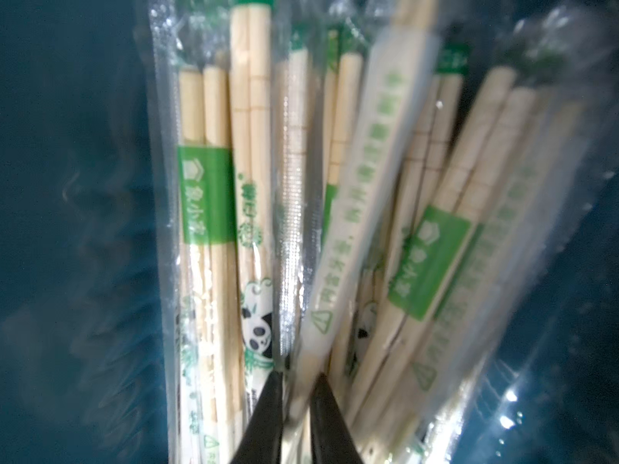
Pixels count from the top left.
In camera coordinates, the spot at pixel column 39, row 204 has a depth of 2.3 inches.
The spot at pixel column 540, row 106 appears at a camera distance of 2.2 inches.
The distance from the camera to the spot at pixel column 254, row 162 is 2.7 inches.
The segment joining the box at column 32, row 201 and the spot at pixel column 203, row 120 has a length of 1.7 inches.
The spot at pixel column 95, row 322 and the spot at pixel column 39, row 204 are 1.6 inches apart.
